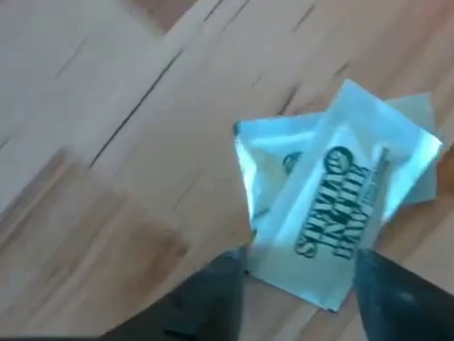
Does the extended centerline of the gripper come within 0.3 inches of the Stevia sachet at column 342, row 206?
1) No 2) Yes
1) No
